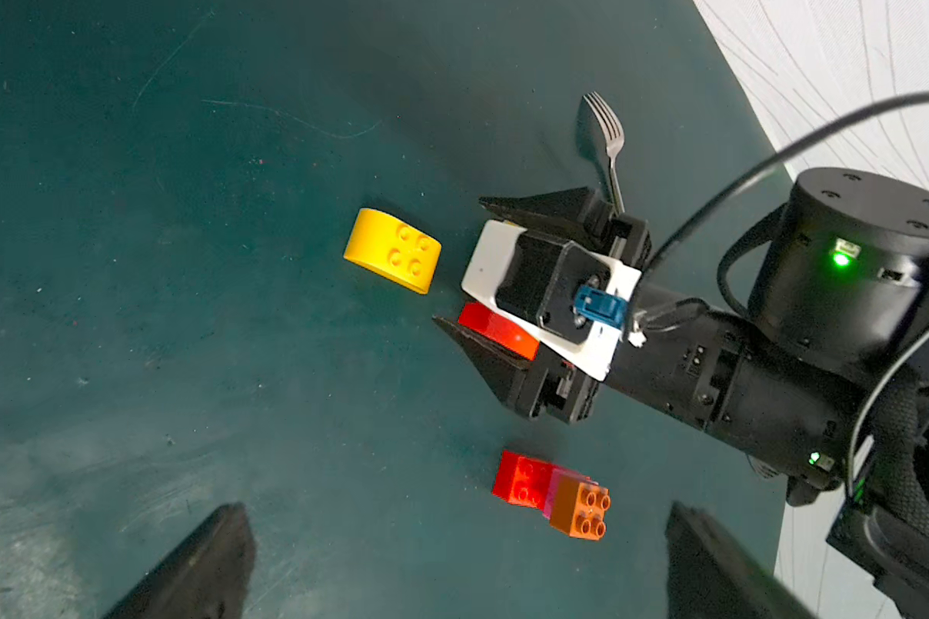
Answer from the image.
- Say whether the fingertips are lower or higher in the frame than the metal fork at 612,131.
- Lower.
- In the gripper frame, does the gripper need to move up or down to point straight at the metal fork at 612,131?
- Down.
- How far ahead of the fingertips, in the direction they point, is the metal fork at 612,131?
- 39.6 cm.
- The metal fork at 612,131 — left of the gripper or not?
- No.
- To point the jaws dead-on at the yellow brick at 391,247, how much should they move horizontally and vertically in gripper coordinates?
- Left: 4.4 cm; down: 5.6 cm.
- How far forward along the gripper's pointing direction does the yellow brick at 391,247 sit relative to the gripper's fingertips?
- 22.1 cm.
